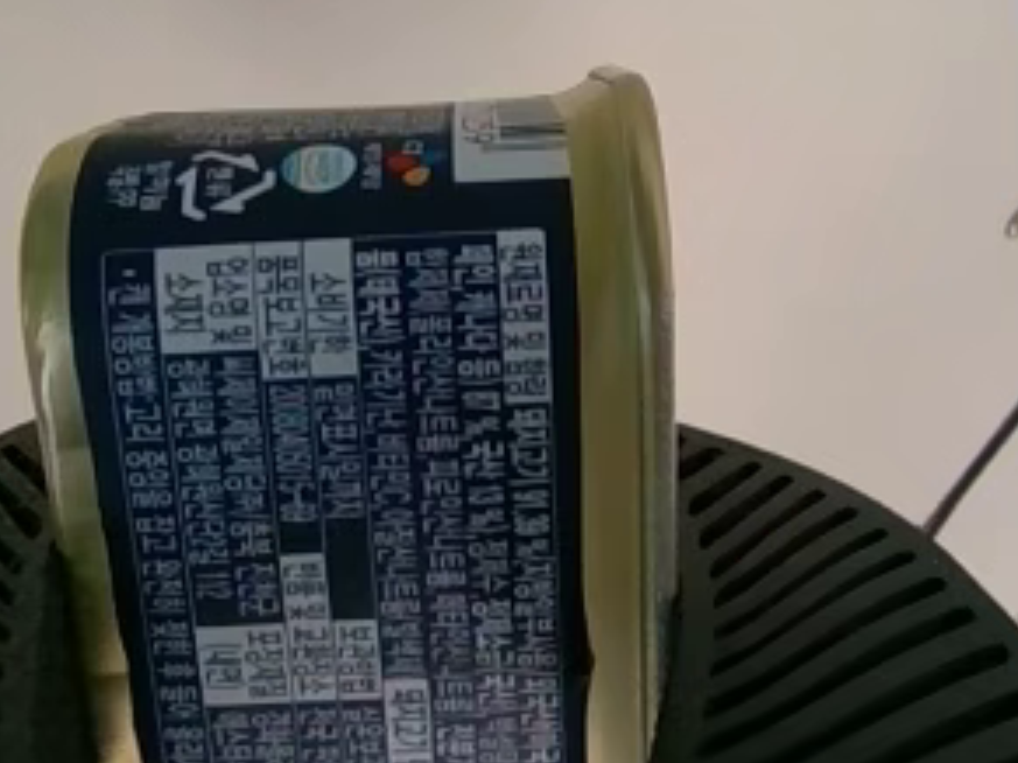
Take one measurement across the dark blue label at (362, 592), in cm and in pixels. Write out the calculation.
Physical size ≈ 3.7 cm
Edges: (116, 603), (577, 583)
Size in pixels = √((577 − 116)² + (603 − 583)²) = 461 px
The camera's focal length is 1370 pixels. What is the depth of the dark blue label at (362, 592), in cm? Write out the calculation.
Depth = focal length × physical size / size in pixels = 1370 × 3.7 / 461 = 11.0 cm
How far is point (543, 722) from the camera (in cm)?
11.3
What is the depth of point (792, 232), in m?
0.50
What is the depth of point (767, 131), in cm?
45.2
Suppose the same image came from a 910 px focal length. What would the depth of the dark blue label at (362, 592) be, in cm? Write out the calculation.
Depth = focal length × physical size / size in pixels = 910 × 3.7 / 461 = 7.3 cm
